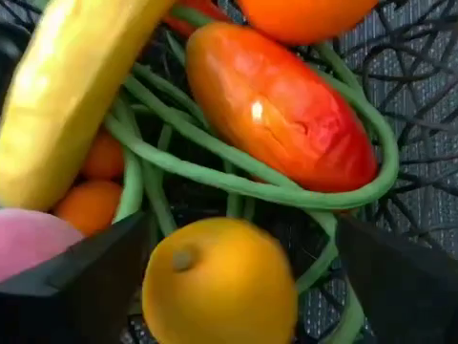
To grasp the small orange located at (105, 165), the jaws have to slide left.
In this image, the orange fruit located at (219, 292) sits on the gripper's left.
In my own camera frame, to point at the small orange located at (105, 165) I have to go up.
